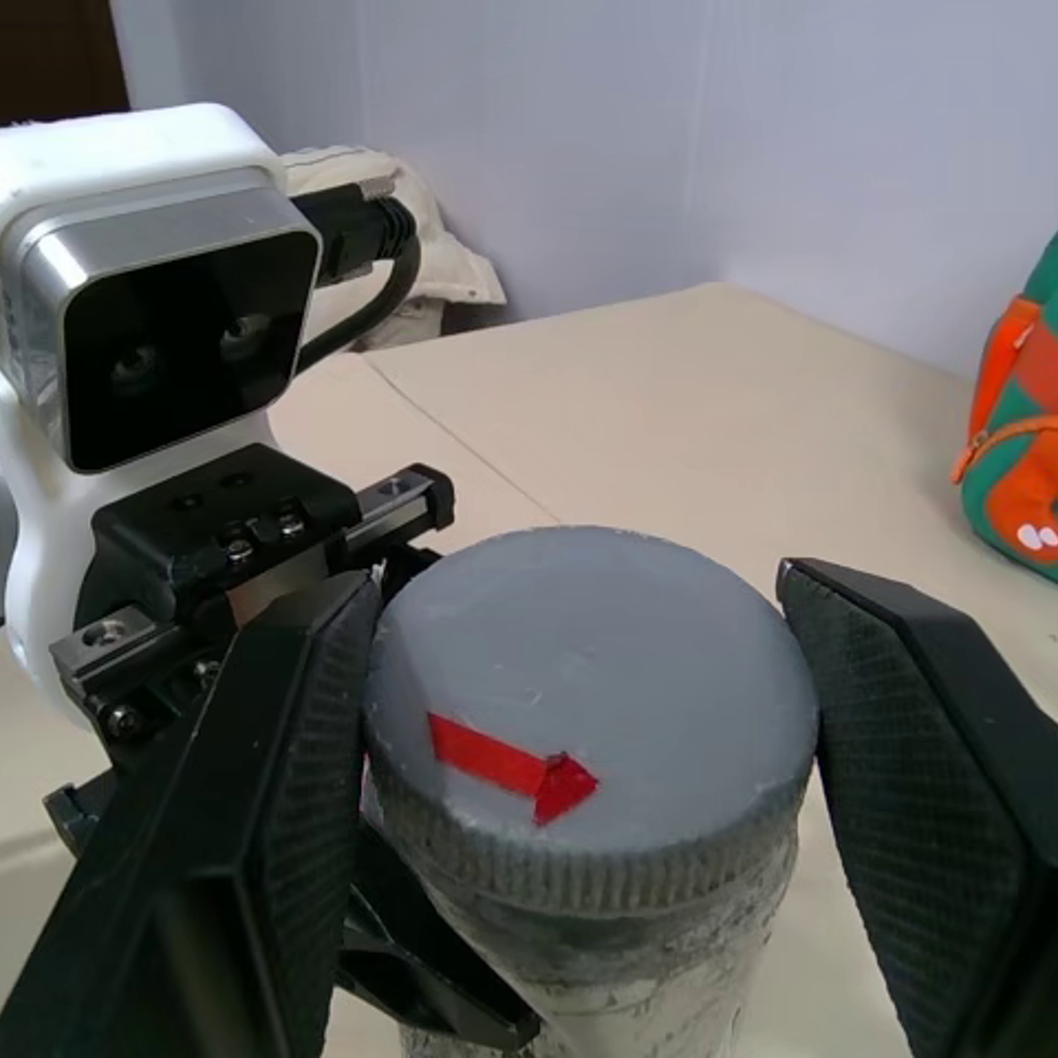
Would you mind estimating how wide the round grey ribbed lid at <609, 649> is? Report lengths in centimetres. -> 4.5 centimetres.
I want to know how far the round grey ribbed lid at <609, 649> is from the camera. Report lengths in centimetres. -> 9.3 centimetres.
